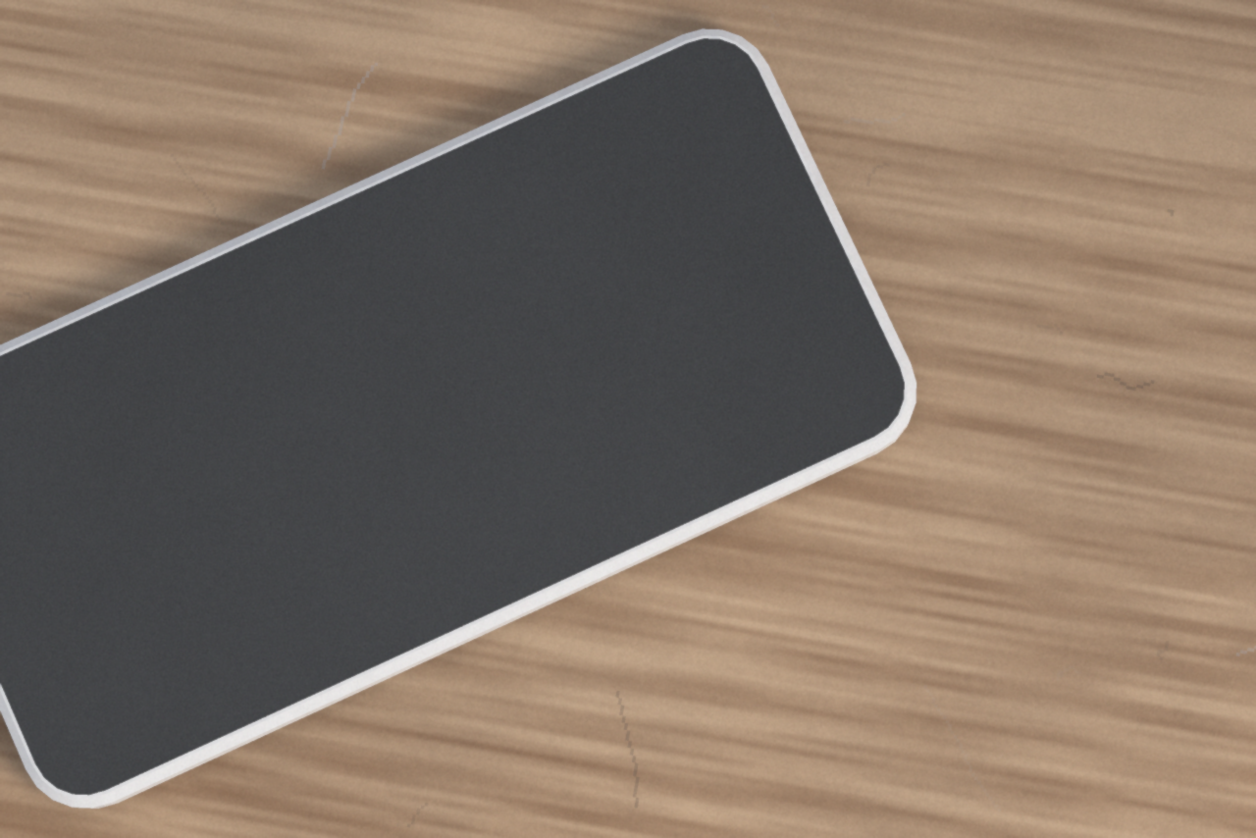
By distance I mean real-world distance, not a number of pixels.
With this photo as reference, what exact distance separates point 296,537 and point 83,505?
0.035 m

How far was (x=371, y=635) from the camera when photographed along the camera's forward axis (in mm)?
563

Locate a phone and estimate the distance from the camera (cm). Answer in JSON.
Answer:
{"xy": [424, 414], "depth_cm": 56.7}

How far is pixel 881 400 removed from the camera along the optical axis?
0.565m

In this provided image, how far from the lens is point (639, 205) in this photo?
571mm

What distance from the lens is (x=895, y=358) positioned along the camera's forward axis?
0.566 m

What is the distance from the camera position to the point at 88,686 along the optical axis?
56.3 centimetres

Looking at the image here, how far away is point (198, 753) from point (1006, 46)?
176mm

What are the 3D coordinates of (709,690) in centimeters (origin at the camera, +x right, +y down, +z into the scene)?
(1.3, 4.4, 56.8)

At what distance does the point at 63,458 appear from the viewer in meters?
0.568

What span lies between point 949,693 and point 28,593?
15.0 cm

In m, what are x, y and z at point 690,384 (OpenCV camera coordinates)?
(0.010, -0.006, 0.567)

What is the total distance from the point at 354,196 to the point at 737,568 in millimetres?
87

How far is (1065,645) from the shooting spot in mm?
567

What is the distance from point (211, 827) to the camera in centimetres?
56.7
